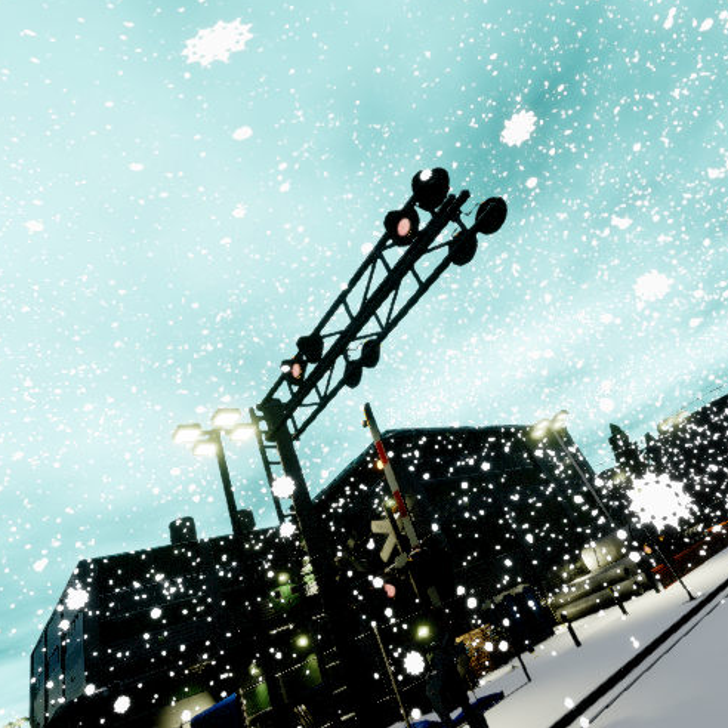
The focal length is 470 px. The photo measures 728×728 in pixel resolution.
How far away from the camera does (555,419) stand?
27.4 meters

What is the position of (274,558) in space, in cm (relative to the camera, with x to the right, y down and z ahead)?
(-754, 1658, 4040)

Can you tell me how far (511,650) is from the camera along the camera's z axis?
25.3 metres

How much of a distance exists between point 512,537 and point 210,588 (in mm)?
22542

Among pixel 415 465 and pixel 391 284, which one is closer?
pixel 391 284

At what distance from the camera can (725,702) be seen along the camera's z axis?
7.55m

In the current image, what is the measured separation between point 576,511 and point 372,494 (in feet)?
62.1

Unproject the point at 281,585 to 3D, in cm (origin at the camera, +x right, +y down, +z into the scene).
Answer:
(-671, 1827, 3917)

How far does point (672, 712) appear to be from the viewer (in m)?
8.13

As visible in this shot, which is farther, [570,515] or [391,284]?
[570,515]

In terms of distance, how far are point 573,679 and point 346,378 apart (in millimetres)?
10259

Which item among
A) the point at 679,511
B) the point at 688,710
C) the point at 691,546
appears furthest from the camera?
the point at 691,546

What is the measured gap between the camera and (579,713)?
10.0 m

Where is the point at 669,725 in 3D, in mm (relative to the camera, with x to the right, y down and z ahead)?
(4968, 5883, 7628)

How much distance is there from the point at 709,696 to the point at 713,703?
0.46 m

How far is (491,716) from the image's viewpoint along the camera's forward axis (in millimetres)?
12722

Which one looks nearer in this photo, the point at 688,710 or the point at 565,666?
the point at 688,710

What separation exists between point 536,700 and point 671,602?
9514mm

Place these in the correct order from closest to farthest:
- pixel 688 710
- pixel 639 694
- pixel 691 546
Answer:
pixel 688 710 < pixel 639 694 < pixel 691 546

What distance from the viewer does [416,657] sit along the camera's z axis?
3.15 m

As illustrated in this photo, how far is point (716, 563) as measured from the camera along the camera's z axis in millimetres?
24413

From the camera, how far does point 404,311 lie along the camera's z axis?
9.73m

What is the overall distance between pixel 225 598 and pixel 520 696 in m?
28.3
